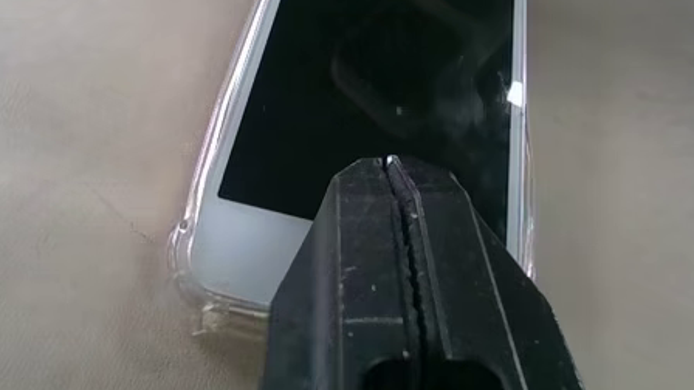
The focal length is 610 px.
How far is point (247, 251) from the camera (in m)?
0.10
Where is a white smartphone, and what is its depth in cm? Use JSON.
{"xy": [401, 75], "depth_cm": 12.4}
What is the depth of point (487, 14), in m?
0.14
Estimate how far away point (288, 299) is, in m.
0.07
